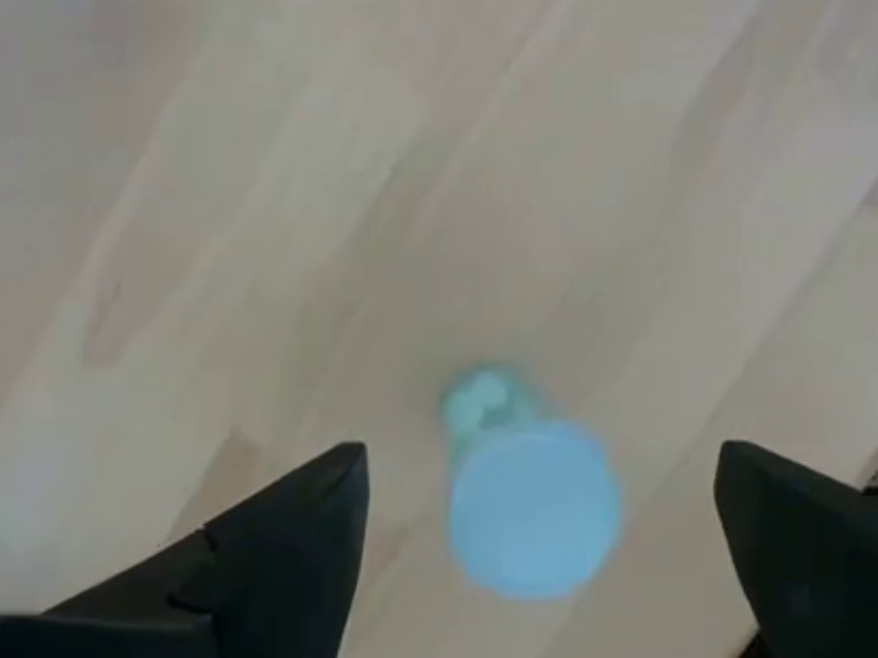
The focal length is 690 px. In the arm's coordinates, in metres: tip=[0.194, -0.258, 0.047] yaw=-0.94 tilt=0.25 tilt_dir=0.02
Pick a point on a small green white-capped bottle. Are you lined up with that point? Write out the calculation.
Small green white-capped bottle: at (522, 503)
Going straight down, the gripper lands at: (537, 476)
Gap right in the picture ≈ -0.004 m
Gap up in the picture ≈ -0.002 m
Picture right, in the arm's axes = (cos(yaw), sin(yaw)) = (cos(-0.94), sin(-0.94)) = (0.590, -0.808)
Picture up, in the arm's axes = (-sin(yaw), cos(yaw)) = (0.808, 0.590)
Move = gap right × picture right + gap up × picture up = -0.004 × (0.590, -0.808) + (-0.002) × (0.808, 0.590) = (-0.004, 0.002) m
Goal = tip + move = (0.194, -0.258) + (-0.004, 0.002) = (0.190, -0.256) m
Distance to move = √((-0.004)² + 0.002²) = 0.004 m
Lined up (within 0.02 m)? 0.004 < 0.02, so yes
